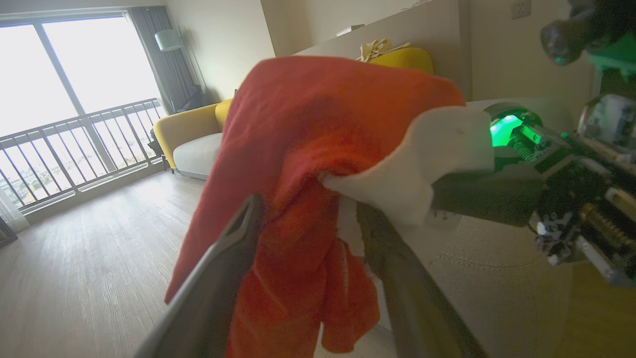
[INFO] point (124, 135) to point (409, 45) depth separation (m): 1.68
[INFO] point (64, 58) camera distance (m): 2.59
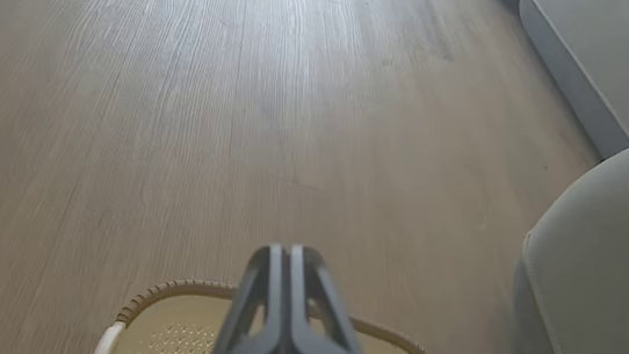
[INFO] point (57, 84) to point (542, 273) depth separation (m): 0.12
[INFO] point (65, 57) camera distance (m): 0.86
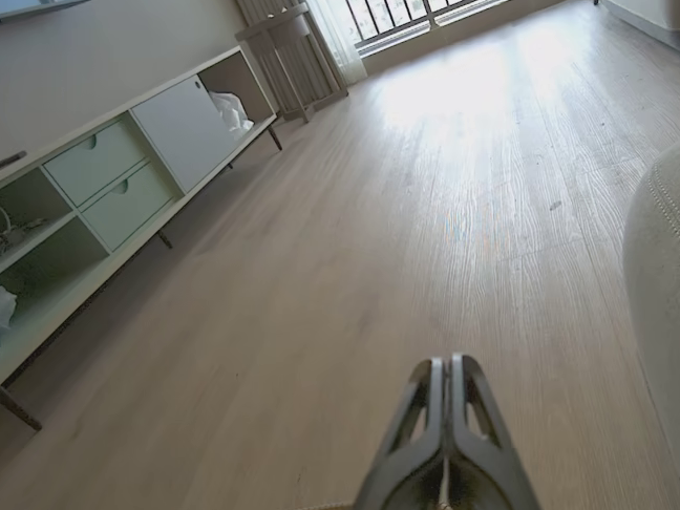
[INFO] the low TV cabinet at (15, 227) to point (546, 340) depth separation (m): 0.81
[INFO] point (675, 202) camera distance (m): 0.37
